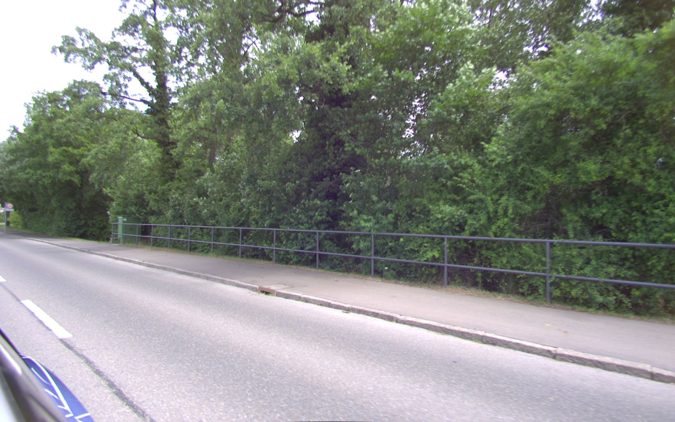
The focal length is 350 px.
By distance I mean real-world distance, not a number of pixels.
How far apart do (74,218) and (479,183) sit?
34076mm

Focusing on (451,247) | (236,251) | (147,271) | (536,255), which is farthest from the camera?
(236,251)

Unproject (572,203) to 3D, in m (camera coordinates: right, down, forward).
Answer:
(4.68, -0.13, 6.82)

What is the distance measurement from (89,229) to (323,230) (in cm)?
2845

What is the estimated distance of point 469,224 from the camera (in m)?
7.58

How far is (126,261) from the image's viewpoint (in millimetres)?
13103

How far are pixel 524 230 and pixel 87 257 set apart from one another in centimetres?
1640

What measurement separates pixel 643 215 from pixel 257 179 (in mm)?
10462

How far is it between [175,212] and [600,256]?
16.3m

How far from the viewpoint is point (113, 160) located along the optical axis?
1665 centimetres

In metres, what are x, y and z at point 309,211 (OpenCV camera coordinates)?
(-0.72, 0.06, 11.38)

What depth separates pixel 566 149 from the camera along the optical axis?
6.74 m

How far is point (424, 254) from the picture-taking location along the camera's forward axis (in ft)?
27.3

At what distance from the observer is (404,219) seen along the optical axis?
953cm

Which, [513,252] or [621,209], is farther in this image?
[513,252]

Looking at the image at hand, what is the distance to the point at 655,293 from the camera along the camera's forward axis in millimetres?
6794

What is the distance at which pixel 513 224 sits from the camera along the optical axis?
23.3ft

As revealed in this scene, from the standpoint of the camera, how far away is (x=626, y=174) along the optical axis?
5.87 meters

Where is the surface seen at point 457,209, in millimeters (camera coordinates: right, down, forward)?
(2734, -8, 7670)

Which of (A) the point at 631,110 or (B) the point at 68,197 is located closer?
(A) the point at 631,110

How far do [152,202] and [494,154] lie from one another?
17263 millimetres

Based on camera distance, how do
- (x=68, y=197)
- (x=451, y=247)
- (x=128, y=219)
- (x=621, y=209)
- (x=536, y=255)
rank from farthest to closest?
1. (x=68, y=197)
2. (x=128, y=219)
3. (x=451, y=247)
4. (x=536, y=255)
5. (x=621, y=209)

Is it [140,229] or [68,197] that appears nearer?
[140,229]
